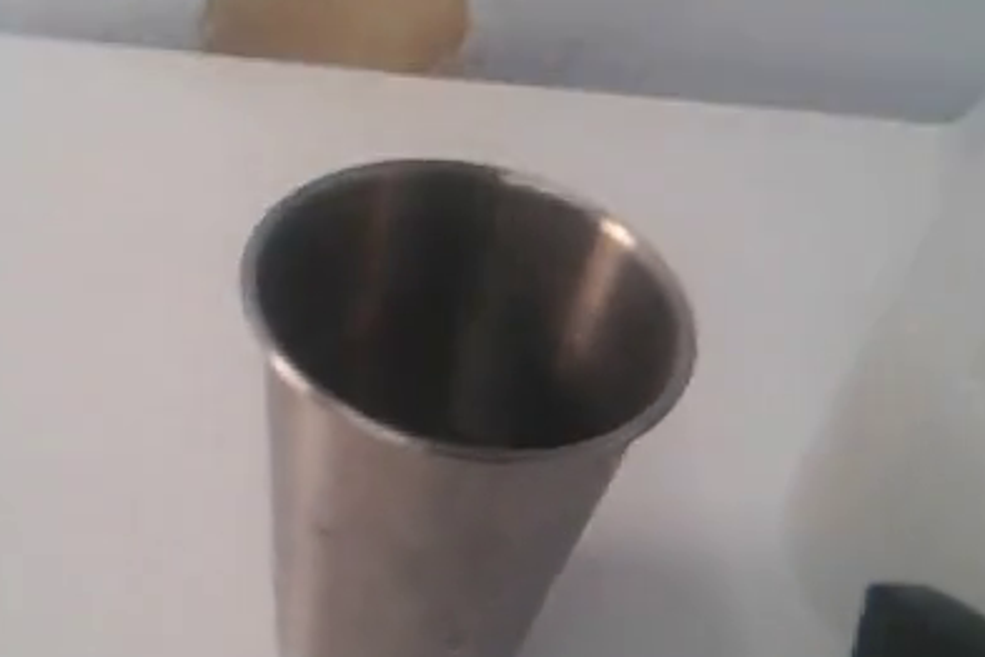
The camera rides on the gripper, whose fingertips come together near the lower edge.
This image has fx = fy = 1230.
Measure the sideways offset of the steel tumbler at (x=442, y=502) from the jaws.
right 1.6cm
i need the depth for the steel tumbler at (x=442, y=502)
a. 21.5cm
b. 13.1cm
c. 8.0cm
d. 35.2cm
a
